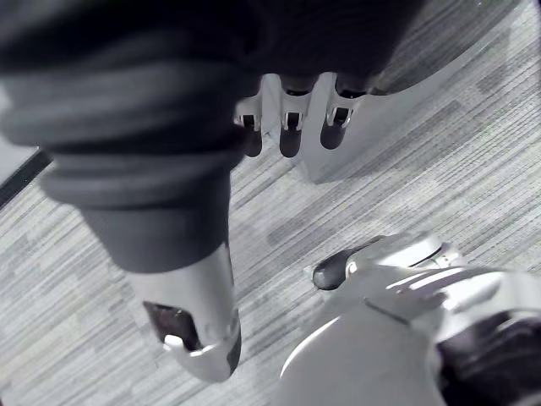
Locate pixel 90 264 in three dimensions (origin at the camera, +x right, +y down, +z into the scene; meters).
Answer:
(-0.545, 0.166, 0.803)

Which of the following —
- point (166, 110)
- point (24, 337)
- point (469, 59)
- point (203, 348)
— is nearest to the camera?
point (166, 110)

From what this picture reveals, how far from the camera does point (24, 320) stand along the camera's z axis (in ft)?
2.776

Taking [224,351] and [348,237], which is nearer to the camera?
[224,351]

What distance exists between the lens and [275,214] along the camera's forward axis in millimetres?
664

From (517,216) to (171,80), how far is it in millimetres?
733

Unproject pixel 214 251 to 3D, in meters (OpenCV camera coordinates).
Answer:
(-0.012, 0.010, 0.062)

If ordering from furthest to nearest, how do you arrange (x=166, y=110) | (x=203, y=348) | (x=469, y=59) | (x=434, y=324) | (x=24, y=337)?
(x=24, y=337), (x=469, y=59), (x=434, y=324), (x=203, y=348), (x=166, y=110)

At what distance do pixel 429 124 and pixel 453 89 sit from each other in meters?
0.099

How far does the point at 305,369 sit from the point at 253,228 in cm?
58.7

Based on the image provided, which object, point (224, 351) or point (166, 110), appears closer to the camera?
point (166, 110)

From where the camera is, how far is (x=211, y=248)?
0.061 m

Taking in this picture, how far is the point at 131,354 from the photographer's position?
721 mm

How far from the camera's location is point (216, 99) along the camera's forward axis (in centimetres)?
4.6

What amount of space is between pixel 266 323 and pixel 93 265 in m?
0.574

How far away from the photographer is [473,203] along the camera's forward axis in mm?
552

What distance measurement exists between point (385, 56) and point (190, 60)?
55 millimetres

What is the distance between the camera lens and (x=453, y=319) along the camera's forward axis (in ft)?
0.290

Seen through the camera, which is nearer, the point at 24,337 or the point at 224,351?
the point at 224,351

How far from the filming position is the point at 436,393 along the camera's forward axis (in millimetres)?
65

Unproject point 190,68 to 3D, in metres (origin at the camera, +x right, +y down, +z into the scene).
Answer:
(-0.011, -0.022, 0.040)

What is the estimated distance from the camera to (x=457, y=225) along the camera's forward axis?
553mm

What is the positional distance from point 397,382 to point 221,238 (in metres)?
0.063
